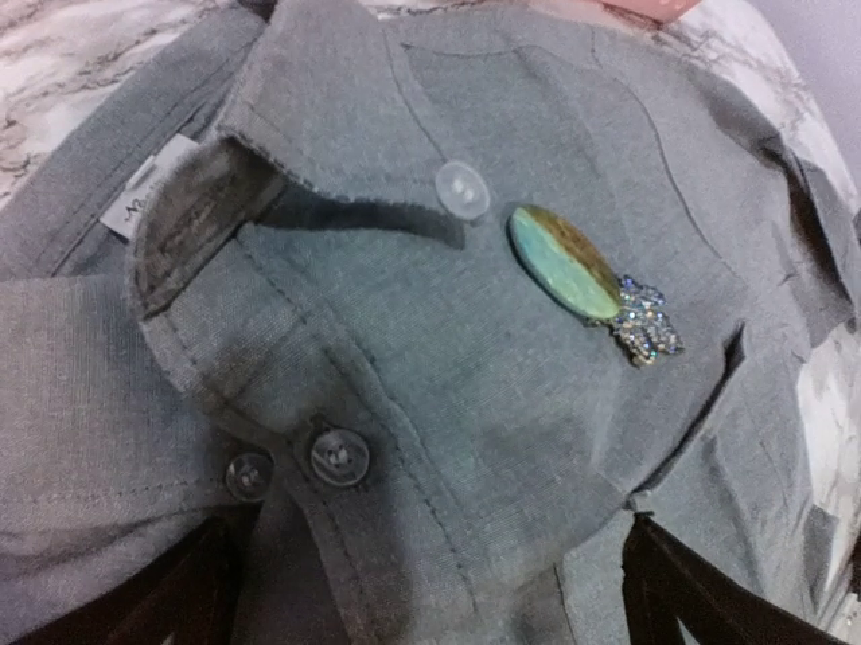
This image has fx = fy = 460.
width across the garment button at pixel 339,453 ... 1.2 centimeters
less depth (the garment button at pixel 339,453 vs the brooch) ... The garment button
